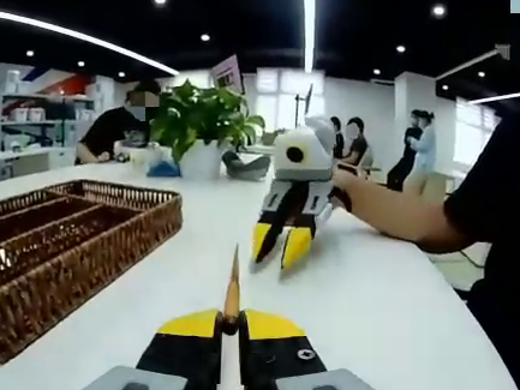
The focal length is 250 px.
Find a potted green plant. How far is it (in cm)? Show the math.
Location: (198, 121)
Opposite edges: (172, 152), (232, 92)
Span in pixels = sqrt((232 - 172)**2 + (152 - 92)**2) = 85 px
Physical span ~ 25.4 cm
Distance from the camera = focal length * physical span / span in pixels = 250 * 25.4 / 85 = 74.7 cm
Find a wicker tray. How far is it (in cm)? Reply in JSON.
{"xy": [39, 253], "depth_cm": 21.0}
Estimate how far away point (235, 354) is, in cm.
14.9
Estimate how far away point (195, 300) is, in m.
0.211
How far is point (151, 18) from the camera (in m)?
3.149
